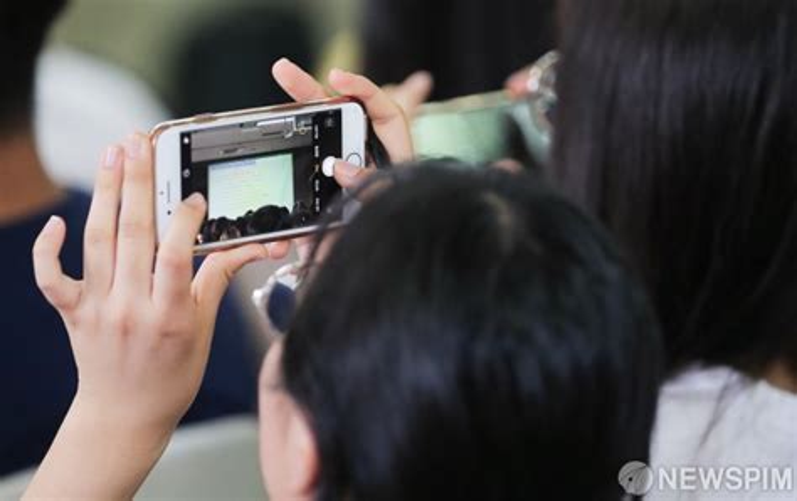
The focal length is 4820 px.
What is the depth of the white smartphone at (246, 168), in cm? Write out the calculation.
Opposite edges: (153, 191), (366, 164)
Real span parallel to the image plane ≈ 12.9 cm
Span in the image = √((366 − 153)² + (191 − 164)²) = 215 px
Depth = focal length × real span ÷ span in the image = 4820 × 12.9 ÷ 215 = 289.2 cm
